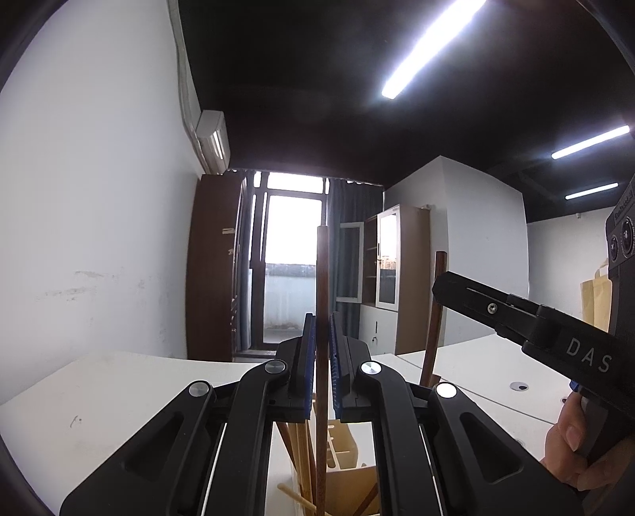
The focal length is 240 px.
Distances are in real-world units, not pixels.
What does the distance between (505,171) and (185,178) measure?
3355mm

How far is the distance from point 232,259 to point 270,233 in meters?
1.222

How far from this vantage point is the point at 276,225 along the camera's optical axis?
3133 mm

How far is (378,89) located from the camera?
1.701 meters

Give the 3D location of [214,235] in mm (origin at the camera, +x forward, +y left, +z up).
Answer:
(1921, 911, 228)

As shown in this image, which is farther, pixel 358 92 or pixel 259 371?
pixel 358 92

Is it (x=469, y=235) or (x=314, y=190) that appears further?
(x=314, y=190)

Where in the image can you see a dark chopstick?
[322, 302]

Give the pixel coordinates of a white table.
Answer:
(99, 397)

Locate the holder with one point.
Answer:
(353, 476)

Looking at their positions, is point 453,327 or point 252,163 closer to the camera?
point 453,327

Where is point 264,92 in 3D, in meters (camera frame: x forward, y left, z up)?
(1.785, 0.527, 1.543)

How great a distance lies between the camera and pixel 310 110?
6.869 feet

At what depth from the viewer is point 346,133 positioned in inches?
95.92

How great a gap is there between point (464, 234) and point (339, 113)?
67.12 inches

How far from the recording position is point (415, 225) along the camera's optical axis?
2.194 m

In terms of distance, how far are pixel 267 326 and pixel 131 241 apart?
234.6 cm

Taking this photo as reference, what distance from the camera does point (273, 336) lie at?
3058mm

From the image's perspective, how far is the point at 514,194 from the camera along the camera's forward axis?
2291 millimetres

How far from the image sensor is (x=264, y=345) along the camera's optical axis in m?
2.959
